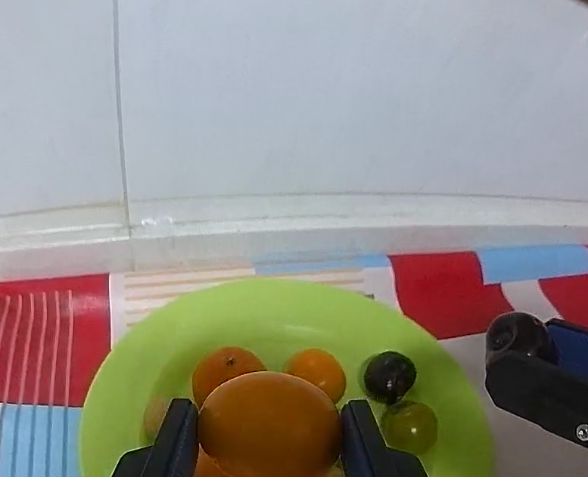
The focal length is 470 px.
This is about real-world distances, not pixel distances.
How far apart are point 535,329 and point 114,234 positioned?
255 mm

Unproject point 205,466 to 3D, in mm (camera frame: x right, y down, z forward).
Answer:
(-36, 94, 174)

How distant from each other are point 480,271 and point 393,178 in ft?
0.360

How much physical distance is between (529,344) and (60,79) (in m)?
0.262

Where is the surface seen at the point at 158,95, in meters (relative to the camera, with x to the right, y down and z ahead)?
(-0.078, -0.086, 0.257)

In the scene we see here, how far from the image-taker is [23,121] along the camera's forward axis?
0.239 metres

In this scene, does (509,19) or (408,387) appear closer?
(408,387)

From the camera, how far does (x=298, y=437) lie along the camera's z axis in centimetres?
9.8

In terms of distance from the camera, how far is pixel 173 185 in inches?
11.62

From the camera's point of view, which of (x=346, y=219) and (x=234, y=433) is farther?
(x=346, y=219)

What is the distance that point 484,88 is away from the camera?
12.06 inches

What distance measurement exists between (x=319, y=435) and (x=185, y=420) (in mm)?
31

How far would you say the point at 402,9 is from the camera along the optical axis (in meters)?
0.260

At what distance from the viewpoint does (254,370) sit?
0.226 meters

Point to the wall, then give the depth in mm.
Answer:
(350,84), 284 mm

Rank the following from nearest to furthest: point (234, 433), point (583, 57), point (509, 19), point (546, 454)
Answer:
point (234, 433), point (546, 454), point (509, 19), point (583, 57)

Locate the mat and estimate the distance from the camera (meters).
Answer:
(40, 345), 0.244 meters

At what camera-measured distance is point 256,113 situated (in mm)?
281

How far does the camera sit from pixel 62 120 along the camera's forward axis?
0.247m
